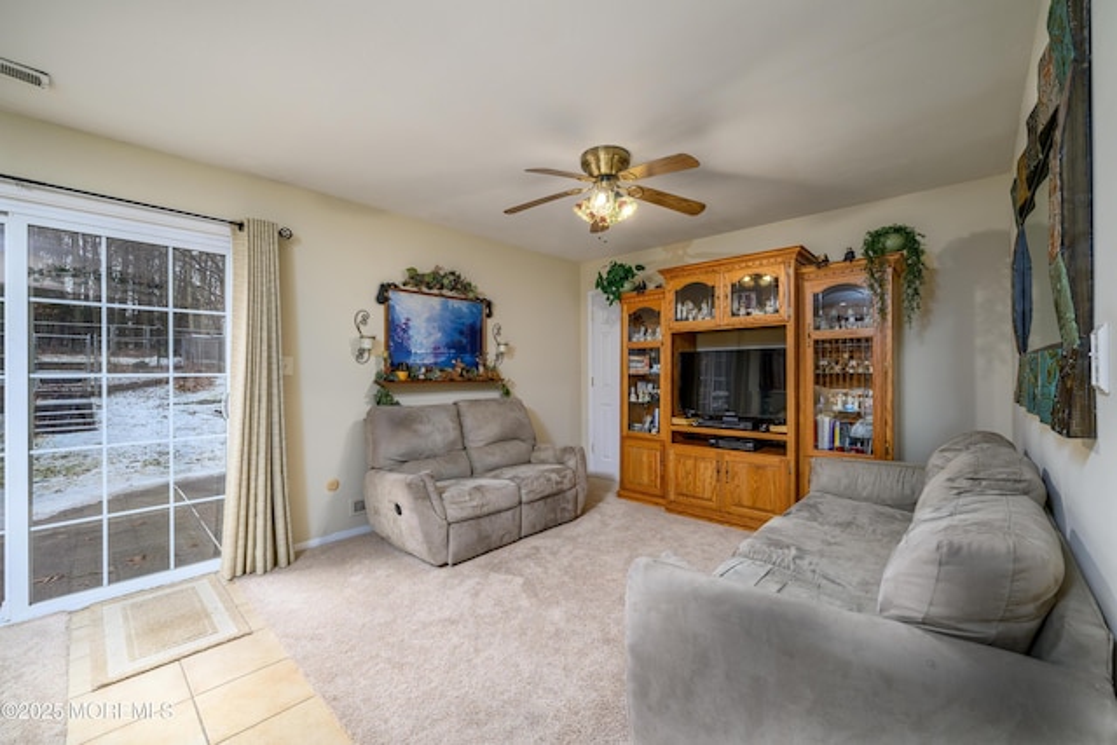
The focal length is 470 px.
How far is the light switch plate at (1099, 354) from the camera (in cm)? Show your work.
Edge pixels: (1100, 324), (1100, 393)
True span: about 15.0 cm
Span in the image = 393 - 324 = 69 px
Distance from the camera = focal length * true span / span in the image = 470 * 15.0 / 69 = 102.2 cm
